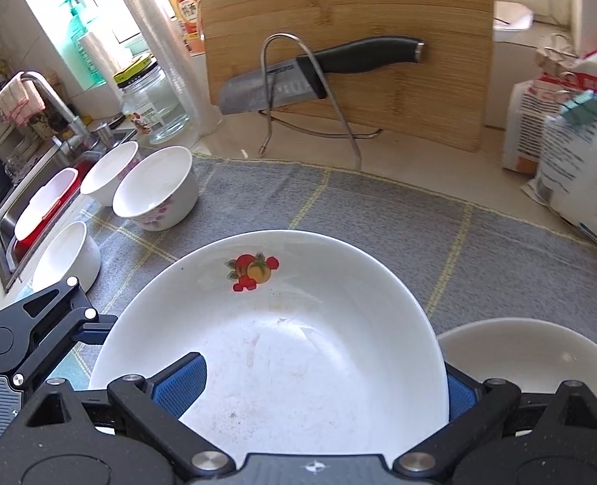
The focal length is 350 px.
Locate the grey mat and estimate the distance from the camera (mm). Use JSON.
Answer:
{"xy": [374, 218], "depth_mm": 305}

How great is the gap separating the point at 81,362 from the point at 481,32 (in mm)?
473

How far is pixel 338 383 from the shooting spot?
0.138 metres

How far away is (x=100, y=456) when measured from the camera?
0.162 ft

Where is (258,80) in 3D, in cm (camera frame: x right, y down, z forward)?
(-4.6, -18.2, 36.2)

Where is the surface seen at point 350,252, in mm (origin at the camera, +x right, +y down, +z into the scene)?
(22, 4, 147)

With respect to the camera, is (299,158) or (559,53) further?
(299,158)

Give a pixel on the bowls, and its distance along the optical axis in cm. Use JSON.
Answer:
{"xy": [157, 190], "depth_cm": 41.9}

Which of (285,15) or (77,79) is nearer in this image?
(285,15)

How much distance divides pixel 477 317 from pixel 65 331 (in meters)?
0.265

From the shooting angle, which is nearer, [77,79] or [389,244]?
[389,244]

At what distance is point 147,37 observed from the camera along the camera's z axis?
396mm

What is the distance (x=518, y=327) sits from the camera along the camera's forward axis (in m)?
0.170

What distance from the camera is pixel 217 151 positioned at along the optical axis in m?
0.472

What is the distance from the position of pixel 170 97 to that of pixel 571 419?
2.043 ft

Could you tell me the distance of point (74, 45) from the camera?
2.333 feet

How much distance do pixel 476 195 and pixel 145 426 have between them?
306mm

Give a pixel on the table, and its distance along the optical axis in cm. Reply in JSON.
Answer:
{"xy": [422, 157], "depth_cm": 33.6}

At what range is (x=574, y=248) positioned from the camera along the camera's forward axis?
0.716 ft

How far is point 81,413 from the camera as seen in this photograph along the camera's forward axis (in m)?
0.065
